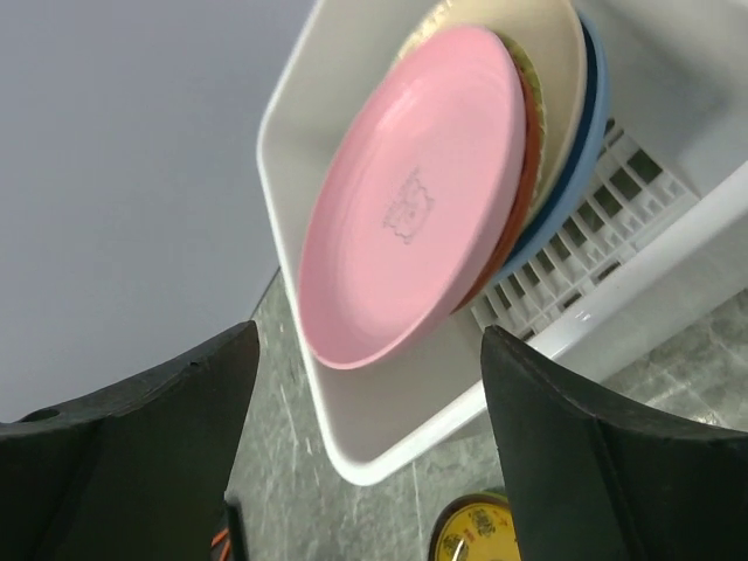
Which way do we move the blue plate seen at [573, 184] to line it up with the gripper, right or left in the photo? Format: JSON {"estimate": "left"}
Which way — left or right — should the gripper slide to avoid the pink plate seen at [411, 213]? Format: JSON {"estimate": "left"}
